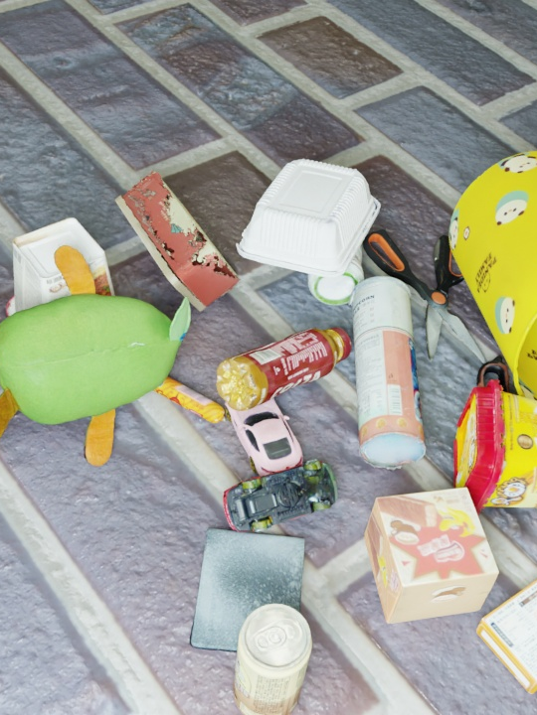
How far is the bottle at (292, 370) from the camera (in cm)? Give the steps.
Opposite edges: (217, 392), (351, 342)
Real size ≈ 15.5 cm
Size in the image = √((351 − 217)² + (392 − 342)²) = 143 px
Focal length ≈ 910 px
Distance from the camera = focal length × real size ÷ size in the image = 910 × 15.5 ÷ 143 = 98.6 cm
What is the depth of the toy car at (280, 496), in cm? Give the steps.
Opposite edges: (225, 515), (334, 478)
Real size ≈ 11.3 cm
Size in the image = √((334 − 225)² + (515 − 478)²) = 115 px
Distance from the camera = focal length × real size ÷ size in the image = 910 × 11.3 ÷ 115 = 89.4 cm
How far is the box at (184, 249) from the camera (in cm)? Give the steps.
Opposite edges: (133, 186), (218, 298)
Real size ≈ 16.8 cm
Size in the image = √((218 − 133)² + (298 − 186)²) = 141 px
Distance from the camera = focal length × real size ÷ size in the image = 910 × 16.8 ÷ 141 = 108.4 cm
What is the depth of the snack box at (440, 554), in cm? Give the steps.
Opposite edges: (370, 562), (489, 546)
Real size ≈ 11.3 cm
Size in the image = √((489 − 370)² + (562 − 546)²) = 120 px
Distance from the camera = focal length × real size ÷ size in the image = 910 × 11.3 ÷ 120 = 85.7 cm
